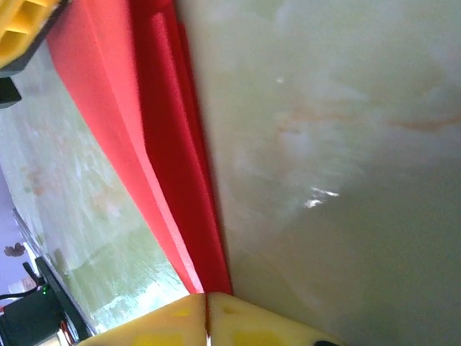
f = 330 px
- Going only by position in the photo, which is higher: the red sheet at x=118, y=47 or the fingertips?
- the red sheet at x=118, y=47
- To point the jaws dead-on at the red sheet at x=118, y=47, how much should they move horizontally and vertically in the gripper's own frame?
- left by 0.9 inches, up by 2.7 inches
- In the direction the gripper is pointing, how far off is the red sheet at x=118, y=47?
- 0.9 inches
